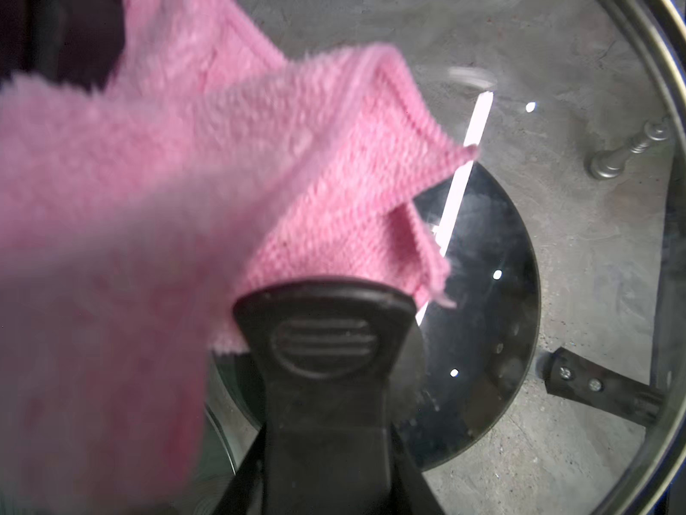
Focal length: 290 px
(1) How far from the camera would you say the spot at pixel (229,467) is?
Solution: 28.4 cm.
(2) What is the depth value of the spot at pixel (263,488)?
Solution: 6.6 cm.
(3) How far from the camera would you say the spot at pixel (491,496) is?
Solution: 29.5 cm.
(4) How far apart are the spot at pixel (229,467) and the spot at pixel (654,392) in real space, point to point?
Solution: 35.1 cm.
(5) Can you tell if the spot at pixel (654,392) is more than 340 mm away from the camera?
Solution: No.
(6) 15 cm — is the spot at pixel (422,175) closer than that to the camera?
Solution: Yes.
